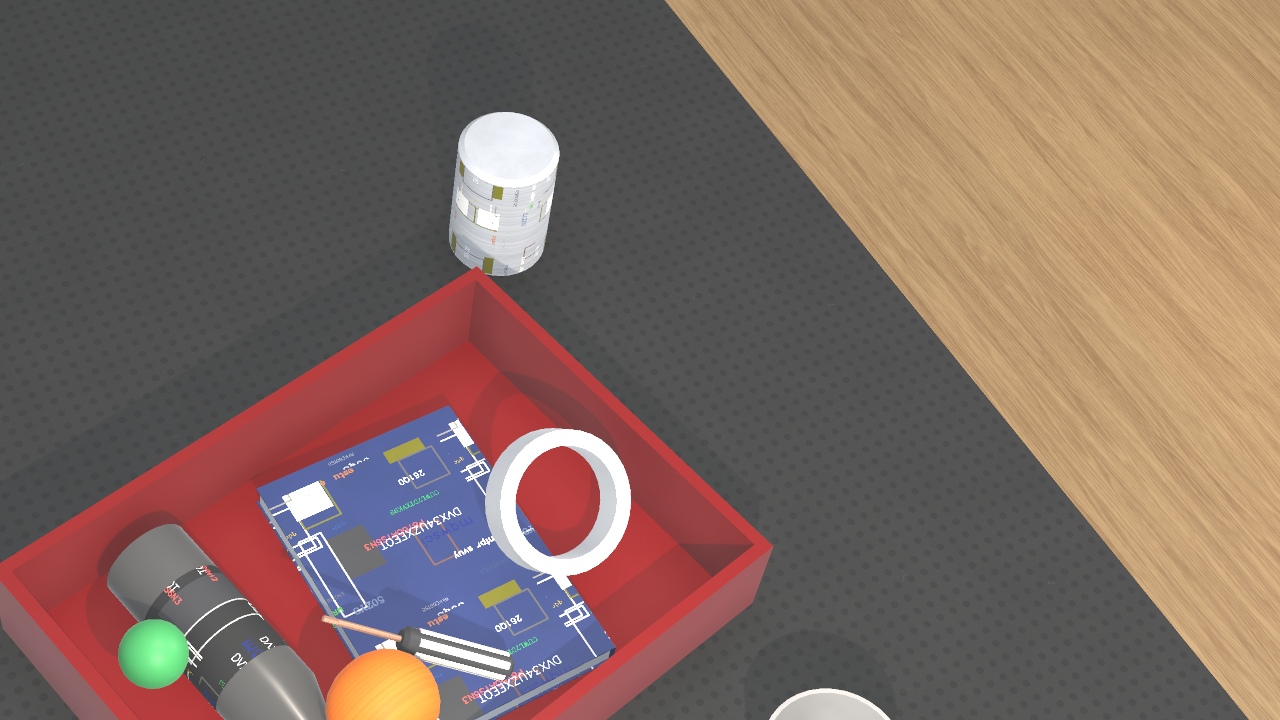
Guess how far the screwdriver at (443, 650) is from the lens.
A: 130 cm
B: 221 cm
C: 76 cm
A

what depth is the book at (431, 563) at
A: 139 cm
B: 91 cm
A

Estimate, in the real 3D scene, the distance from the screwdriver at (443, 650) to the ball at (153, 653).
A: 18 cm
B: 12 cm
A

Camera-to-point at (1075, 388) range?
A: 63 cm
B: 160 cm
C: 100 cm
D: 256 cm
D

Of the point at (18, 11) and the point at (313, 652), which lies nearer to the camera?
A: the point at (313, 652)
B: the point at (18, 11)
A

